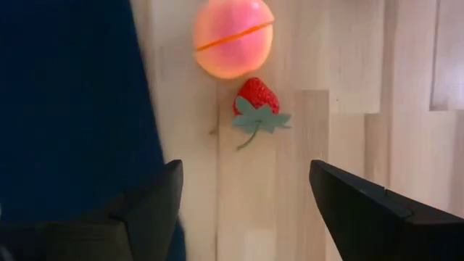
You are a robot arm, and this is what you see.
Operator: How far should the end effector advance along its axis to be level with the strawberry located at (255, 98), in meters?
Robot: 0.067 meters.
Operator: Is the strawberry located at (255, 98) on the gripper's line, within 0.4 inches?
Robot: No.
